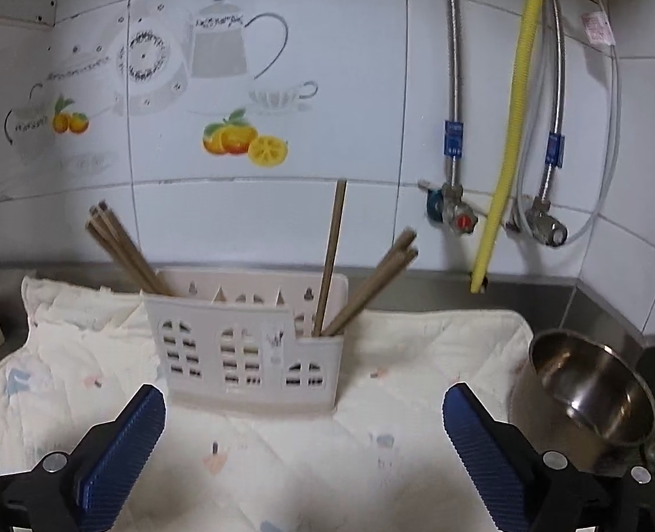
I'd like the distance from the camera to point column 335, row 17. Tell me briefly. Roughly 333 mm from the viewpoint.
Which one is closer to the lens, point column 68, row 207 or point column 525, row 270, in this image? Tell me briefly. Point column 68, row 207, I think.
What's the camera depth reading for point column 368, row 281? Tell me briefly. Close to 265 mm.
